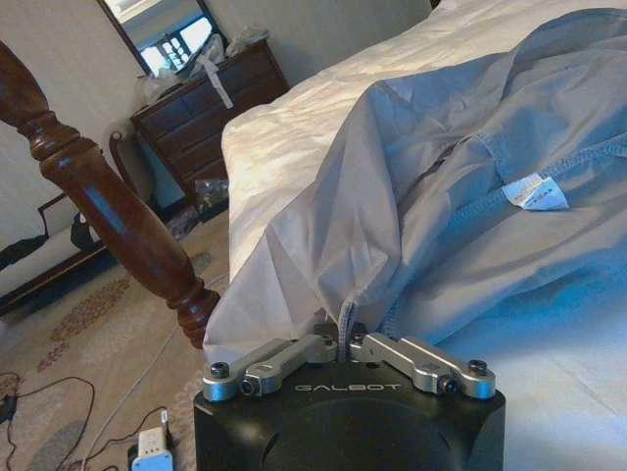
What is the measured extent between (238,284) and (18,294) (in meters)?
3.427

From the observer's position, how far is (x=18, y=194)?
328.9 cm

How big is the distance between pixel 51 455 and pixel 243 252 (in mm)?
1538

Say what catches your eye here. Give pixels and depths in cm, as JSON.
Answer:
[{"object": "clothes", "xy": [460, 187], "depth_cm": 26.0}]

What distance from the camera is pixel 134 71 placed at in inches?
124.28

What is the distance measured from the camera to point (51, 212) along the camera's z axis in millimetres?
3338

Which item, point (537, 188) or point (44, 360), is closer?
point (537, 188)

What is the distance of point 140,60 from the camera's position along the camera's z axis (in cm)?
309.0

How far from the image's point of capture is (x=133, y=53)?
306.4cm

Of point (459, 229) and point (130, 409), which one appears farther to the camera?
point (130, 409)

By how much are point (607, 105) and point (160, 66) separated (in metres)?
3.511

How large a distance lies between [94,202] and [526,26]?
2.756 feet

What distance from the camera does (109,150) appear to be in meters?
2.656

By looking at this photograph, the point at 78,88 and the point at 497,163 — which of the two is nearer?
the point at 497,163

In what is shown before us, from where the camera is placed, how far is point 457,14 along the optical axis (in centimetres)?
129.1

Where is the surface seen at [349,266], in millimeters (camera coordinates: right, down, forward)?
(21, 16, 238)

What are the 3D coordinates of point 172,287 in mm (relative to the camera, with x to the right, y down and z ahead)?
(-253, 82, 683)

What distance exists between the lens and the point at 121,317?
2.213 meters
